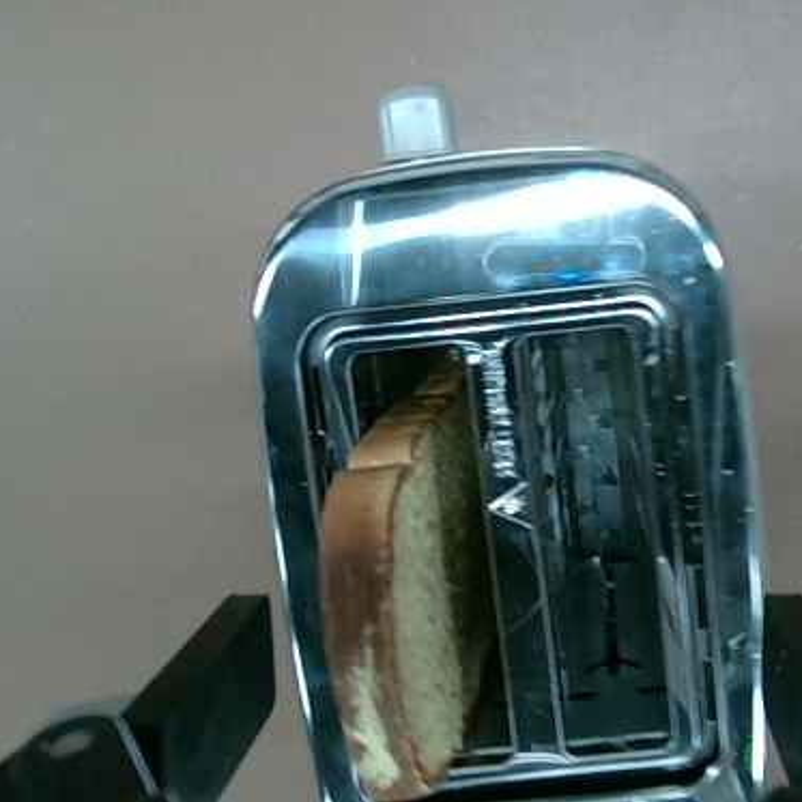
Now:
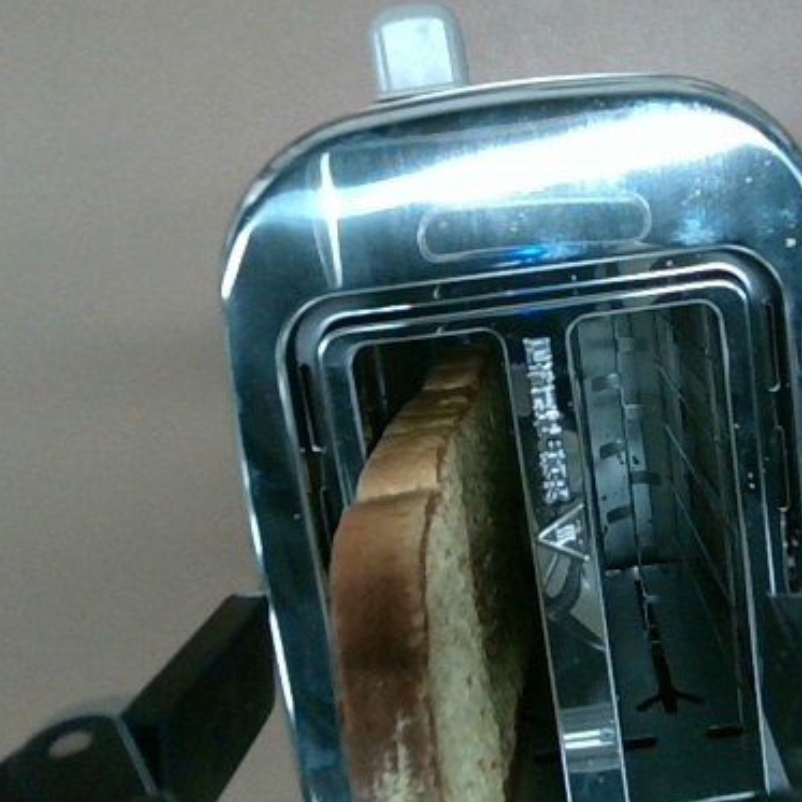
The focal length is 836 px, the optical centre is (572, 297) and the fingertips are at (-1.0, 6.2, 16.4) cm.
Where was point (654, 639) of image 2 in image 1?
[609, 618]
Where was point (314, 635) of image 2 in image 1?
[314, 578]
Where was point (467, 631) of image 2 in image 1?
[433, 580]
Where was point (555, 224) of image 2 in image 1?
[506, 263]
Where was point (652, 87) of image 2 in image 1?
[580, 159]
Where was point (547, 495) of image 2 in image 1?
[497, 474]
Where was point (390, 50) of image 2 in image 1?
[394, 122]
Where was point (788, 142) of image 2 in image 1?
[690, 203]
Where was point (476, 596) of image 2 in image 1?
[445, 558]
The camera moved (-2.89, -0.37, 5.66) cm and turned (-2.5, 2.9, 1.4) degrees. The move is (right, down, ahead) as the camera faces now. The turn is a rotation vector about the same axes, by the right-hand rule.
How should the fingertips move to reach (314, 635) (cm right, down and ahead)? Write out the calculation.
In image 1: (314, 578)
Lens distortion: small
With the camera's turn undone = (314, 578) rotated by (2.5, -2.9, -1.4) degrees = (277, 549)
Parallax in y = 549 - 635 = -86 px
Pixels from centre = 549 - 297 = 252 px
Depth = (focal length × move down - pixels from centre × move ahead) / parallax = (836 × (-0.37) - 252 × 5.66) / (-86) = (-309.32 - 1426.32) / (-86) = -1735.64 / (-86) = 20.2 cm
Right of the camera = (x - centre x) × depth / focal length = (314 - 572) × 20.2 / 836 = -6.2 cm
Down from the camera = (y - centre y) × depth / focal length = (635 - 297) × 20.2 / 836 = 8.2 cm
Offset = (right, down, depth) - fingertips = (-6.2, 8.2, 20.2) - (-1.0, 6.2, 16.4) = (-5.2, 2.0, 3.8) cm
Between the fingers? no
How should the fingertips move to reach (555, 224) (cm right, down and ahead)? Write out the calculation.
In image 1: (506, 263)
Lens distortion: small
With the camera's turn undone = (506, 263) rotated by (2.5, -2.9, -1.4) degrees = (462, 228)
Parallax in x = 462 - 555 = -93 px
Pixels from centre = 462 - 572 = -110 px
Depth = (focal length × move right - pixels from centre × move ahead) / parallax = (836 × (-2.89) - (-110) × 5.66) / (-93) = (-2416.04 - (-622.6)) / (-93) = -1793.44 / (-93) = 19.3 cm
Right of the camera = (x - centre x) × depth / focal length = (555 - 572) × 19.3 / 836 = -0.4 cm
Down from the camera = (y - centre y) × depth / focal length = (224 - 297) × 19.3 / 836 = -1.7 cm
Offset = (right, down, depth) - fingertips = (-0.4, -1.7, 19.3) - (-1.0, 6.2, 16.4) = (0.6, -7.9, 2.9) cm
Between the fingers? no
